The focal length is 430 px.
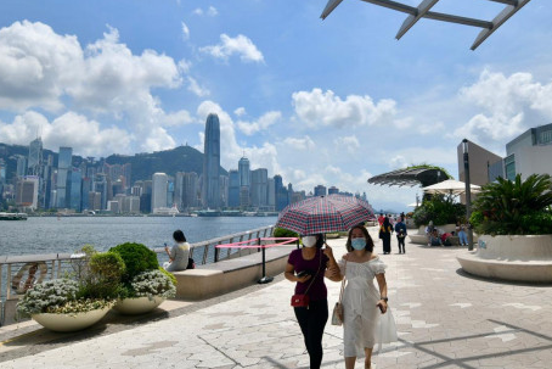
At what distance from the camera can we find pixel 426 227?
71.7ft

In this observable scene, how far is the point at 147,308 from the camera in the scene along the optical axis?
8.06 metres

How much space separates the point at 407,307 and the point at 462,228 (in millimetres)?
12943

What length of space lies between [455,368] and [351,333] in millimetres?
1356

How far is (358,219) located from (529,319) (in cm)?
387

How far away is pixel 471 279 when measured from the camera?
401 inches

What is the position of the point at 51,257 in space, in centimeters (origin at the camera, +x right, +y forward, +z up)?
(-404, 812, -130)

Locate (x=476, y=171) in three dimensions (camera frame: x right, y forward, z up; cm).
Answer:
(3568, 7399, 236)

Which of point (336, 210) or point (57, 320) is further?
point (57, 320)

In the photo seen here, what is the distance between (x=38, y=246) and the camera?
53338 millimetres

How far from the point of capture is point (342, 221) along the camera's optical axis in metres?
4.20

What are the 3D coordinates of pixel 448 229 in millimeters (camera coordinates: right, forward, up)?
(8932, 21792, -2324)

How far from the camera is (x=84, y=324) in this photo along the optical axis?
7.00 meters

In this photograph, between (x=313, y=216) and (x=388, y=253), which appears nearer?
(x=313, y=216)

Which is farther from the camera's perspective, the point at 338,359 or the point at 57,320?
the point at 57,320

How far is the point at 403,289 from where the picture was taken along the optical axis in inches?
370

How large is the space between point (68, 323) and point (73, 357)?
119 centimetres

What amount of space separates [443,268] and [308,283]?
9.45 m

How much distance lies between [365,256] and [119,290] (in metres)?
5.09

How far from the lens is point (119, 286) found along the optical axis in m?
7.73

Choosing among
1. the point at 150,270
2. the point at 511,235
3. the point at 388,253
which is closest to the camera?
the point at 150,270

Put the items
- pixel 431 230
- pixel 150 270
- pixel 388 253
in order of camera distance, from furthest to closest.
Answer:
1. pixel 431 230
2. pixel 388 253
3. pixel 150 270

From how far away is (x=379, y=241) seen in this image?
23.0 meters
